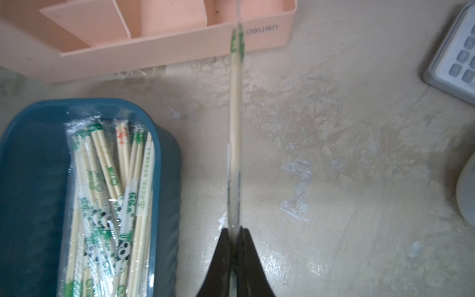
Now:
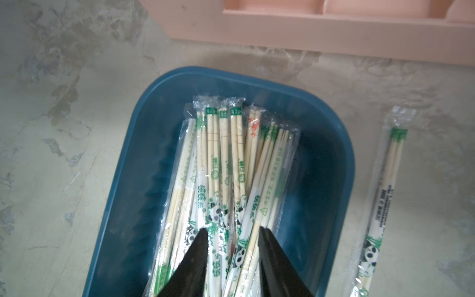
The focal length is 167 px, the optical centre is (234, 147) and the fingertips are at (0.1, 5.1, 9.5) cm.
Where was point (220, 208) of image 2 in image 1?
[98, 212]
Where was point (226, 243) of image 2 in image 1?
[108, 242]
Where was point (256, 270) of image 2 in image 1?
[144, 258]
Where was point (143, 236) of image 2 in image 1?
[52, 260]
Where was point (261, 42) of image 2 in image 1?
[116, 69]
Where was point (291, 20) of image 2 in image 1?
[111, 48]
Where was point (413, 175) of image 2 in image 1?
[249, 140]
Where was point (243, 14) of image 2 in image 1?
[75, 53]
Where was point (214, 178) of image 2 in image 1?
[92, 188]
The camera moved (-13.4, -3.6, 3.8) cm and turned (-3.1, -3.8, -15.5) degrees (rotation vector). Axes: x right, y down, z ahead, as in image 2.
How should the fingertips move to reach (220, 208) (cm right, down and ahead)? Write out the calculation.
In image 1: (98, 212)
Lens distortion: small
Without the rotation = (98, 212) rotated by (3.1, 3.8, 15.5) degrees = (107, 164)
Shift in x = 107 - 220 = -113 px
Pixels from centre = 107 - 234 = -127 px
Depth = (focal length * move right - pixels from centre * move ahead) / shift = (167 * (-13.4) - (-127) * 3.8) / (-113) = (-2237.8 - (-482.6)) / (-113) = -1755.2 / (-113) = 15.5 cm
Right of the camera ≈ -1.2 cm
Down from the camera ≈ 5.3 cm
From the fingertips = (right, down, depth) - fingertips = (-1.2, 5.3, 15.5) - (0.1, 5.1, 9.5) = (-1.3, 0.2, 6.0) cm
Between the fingers? no
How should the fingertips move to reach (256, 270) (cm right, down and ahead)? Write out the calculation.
In image 1: (144, 258)
Lens distortion: small
Without the rotation = (144, 258) rotated by (3.1, 3.8, 15.5) degrees = (137, 217)
Shift in x = 137 - 256 = -119 px
Pixels from centre = 137 - 234 = -97 px
Depth = (focal length * move right - pixels from centre * move ahead) / shift = (167 * (-13.4) - (-97) * 3.8) / (-119) = (-2237.8 - (-368.6)) / (-119) = -1869.2 / (-119) = 15.7 cm
Right of the camera ≈ 2.1 cm
Down from the camera ≈ 10.8 cm
From the fingertips = (right, down, depth) - fingertips = (2.1, 10.8, 15.7) - (0.1, 5.1, 9.5) = (2.0, 5.7, 6.2) cm
Between the fingers? no
